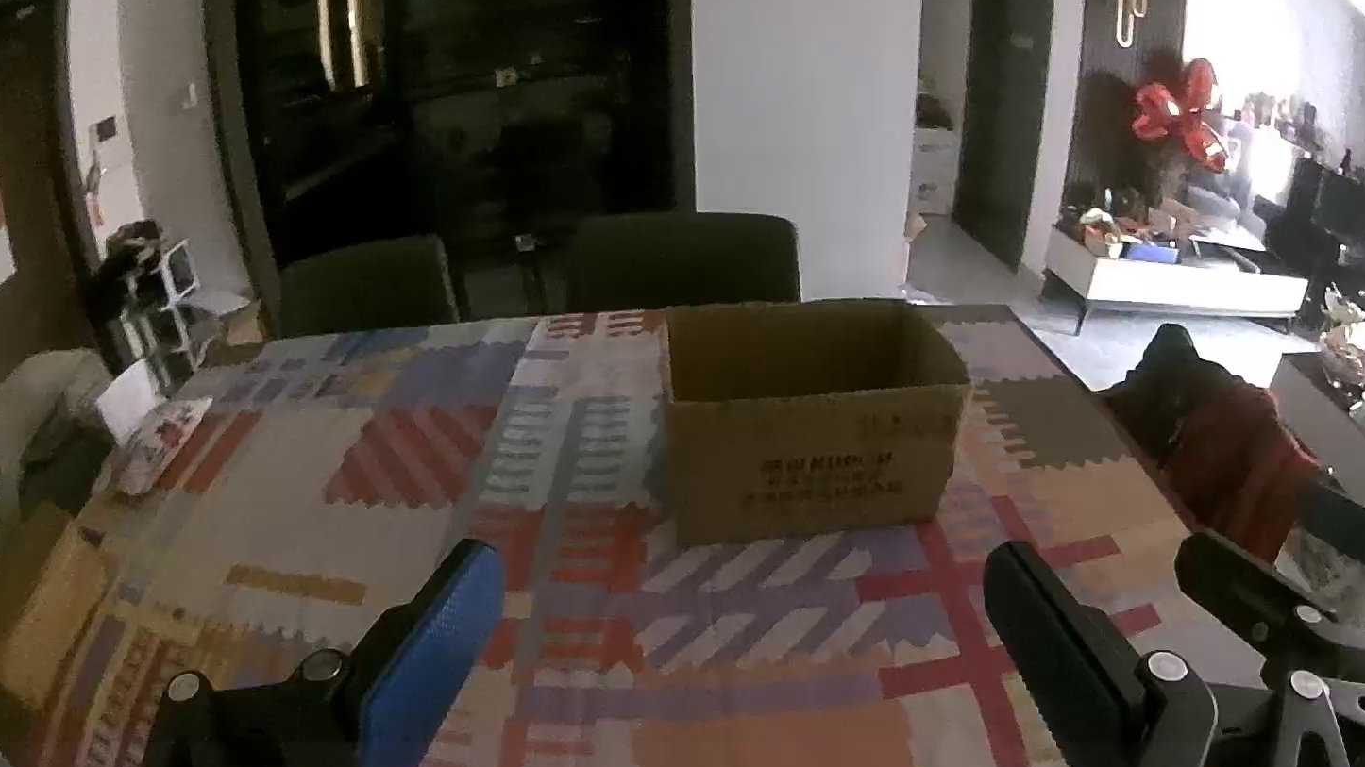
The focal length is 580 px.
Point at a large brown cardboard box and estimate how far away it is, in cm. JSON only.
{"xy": [805, 417], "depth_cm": 40.6}
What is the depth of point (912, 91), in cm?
138.6
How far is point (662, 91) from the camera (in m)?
1.41
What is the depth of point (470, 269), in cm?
166.5
